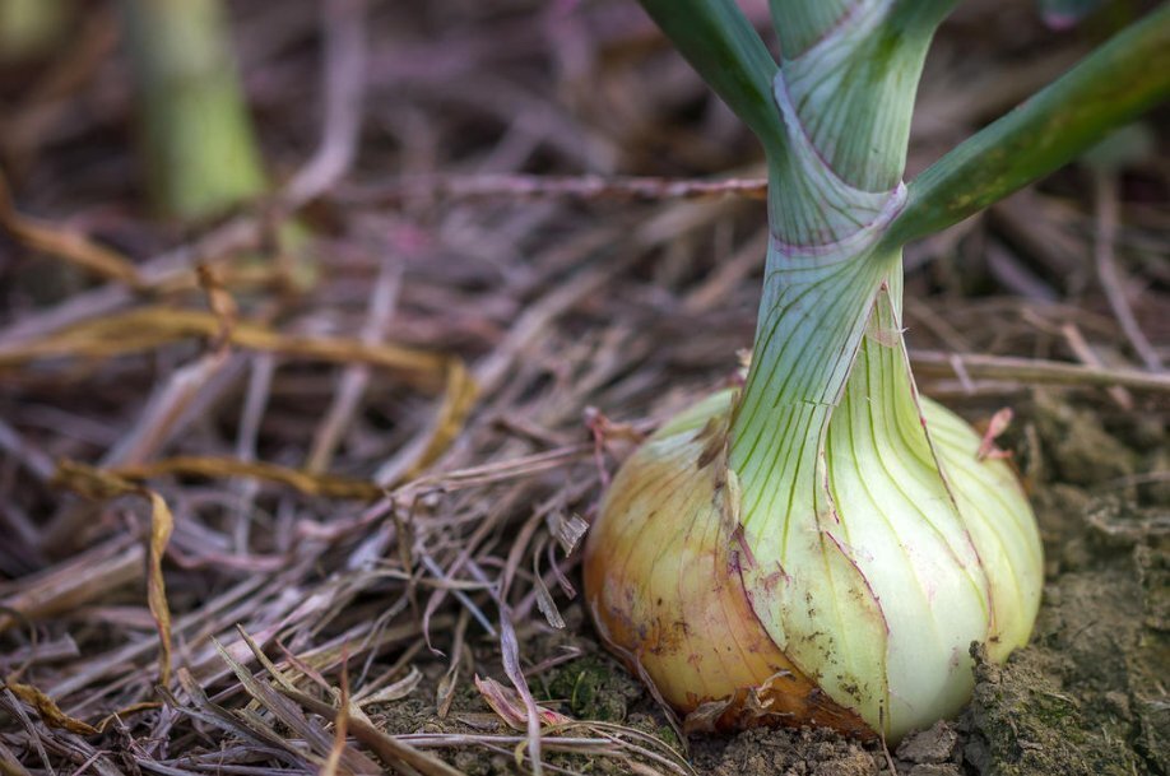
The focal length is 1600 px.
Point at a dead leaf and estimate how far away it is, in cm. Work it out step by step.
Pixel: (515, 706)
Edge pixels: (476, 687), (570, 723)
Apparent size = sqrt((570 - 476)^2 + (723 - 687)^2) = 101 px
Real size: about 1.9 cm
Distance = focal length * real size / apparent size = 1600 * 1.9 / 101 = 30.1 cm
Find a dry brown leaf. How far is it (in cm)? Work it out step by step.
Pixel: (252, 470)
Edge pixels: (112, 470), (382, 491)
Apparent size = sqrt((382 - 112)^2 + (491 - 470)^2) = 271 px
Real size: about 6.3 cm
Distance = focal length * real size / apparent size = 1600 * 6.3 / 271 = 37.2 cm
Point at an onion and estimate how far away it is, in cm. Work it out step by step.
Pixel: (817, 563)
Edge pixels: (588, 594), (1035, 533)
Apparent size = sqrt((1035 - 588)^2 + (594 - 533)^2) = 451 px
Real size: about 8.3 cm
Distance = focal length * real size / apparent size = 1600 * 8.3 / 451 = 29.4 cm
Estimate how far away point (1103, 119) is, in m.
0.252
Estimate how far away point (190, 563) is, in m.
0.368
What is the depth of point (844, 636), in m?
0.282
